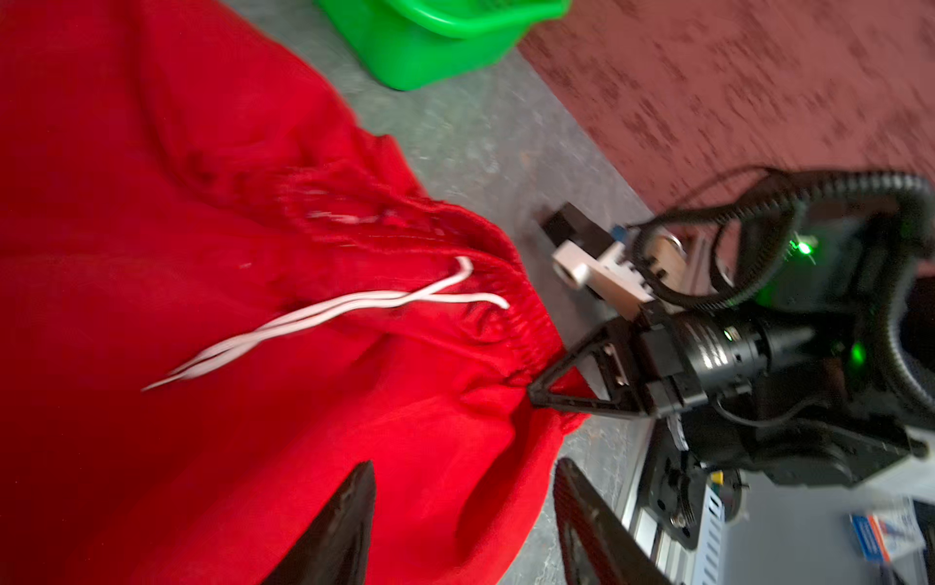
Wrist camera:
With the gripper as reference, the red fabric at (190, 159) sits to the left.
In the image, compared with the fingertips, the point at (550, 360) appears higher.
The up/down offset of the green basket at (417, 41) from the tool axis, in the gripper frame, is 5.4 in up.
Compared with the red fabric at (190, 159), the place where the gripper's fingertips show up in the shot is lower.
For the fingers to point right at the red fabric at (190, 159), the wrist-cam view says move up.
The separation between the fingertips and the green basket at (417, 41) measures 11.6 in.
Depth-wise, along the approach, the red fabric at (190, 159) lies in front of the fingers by 5.7 in.
